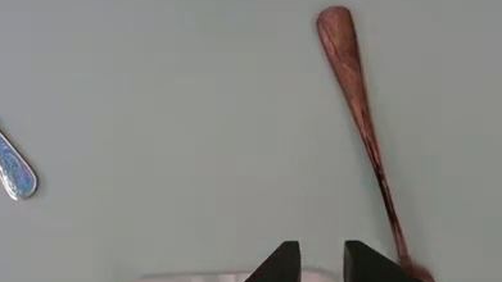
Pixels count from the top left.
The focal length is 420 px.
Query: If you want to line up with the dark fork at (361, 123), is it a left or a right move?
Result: right
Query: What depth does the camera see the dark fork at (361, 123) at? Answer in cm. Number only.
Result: 21.6
